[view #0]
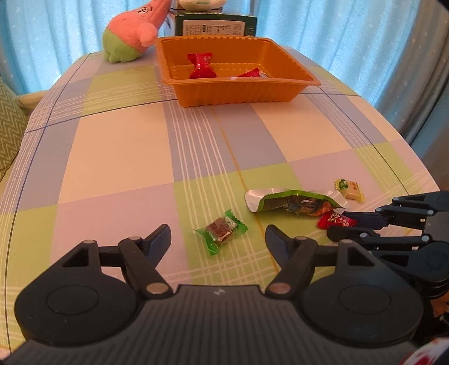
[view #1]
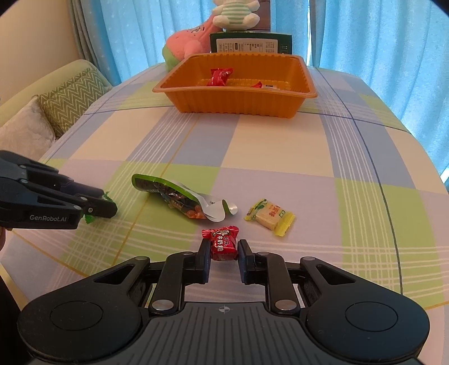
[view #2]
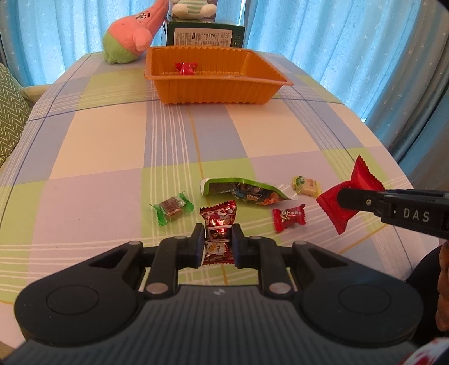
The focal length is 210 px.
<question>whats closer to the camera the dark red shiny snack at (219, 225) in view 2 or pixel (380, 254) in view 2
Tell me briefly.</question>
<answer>The dark red shiny snack at (219, 225) in view 2 is in front.</answer>
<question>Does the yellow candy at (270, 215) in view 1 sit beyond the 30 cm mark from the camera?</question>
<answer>No.</answer>
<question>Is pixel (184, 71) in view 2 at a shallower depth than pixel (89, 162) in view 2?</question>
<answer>No.</answer>
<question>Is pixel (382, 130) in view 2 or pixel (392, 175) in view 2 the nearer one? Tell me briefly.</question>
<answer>The closer one is pixel (392, 175) in view 2.</answer>
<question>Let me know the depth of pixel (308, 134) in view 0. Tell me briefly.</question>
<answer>Roughly 31.2 cm from the viewpoint.</answer>
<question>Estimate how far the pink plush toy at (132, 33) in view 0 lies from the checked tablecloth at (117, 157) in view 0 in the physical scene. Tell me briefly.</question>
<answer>roughly 35.7 cm</answer>
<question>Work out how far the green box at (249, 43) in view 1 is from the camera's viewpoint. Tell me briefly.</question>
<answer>That's 41.3 cm.</answer>
